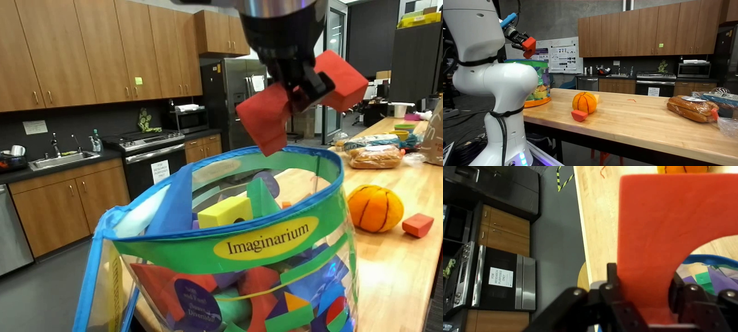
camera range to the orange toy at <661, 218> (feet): 0.4
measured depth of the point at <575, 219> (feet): 7.3
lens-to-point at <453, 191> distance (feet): 7.9
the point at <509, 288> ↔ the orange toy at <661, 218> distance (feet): 7.8
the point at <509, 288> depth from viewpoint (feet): 7.4
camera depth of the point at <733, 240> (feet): 1.4
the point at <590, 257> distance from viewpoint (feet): 2.5
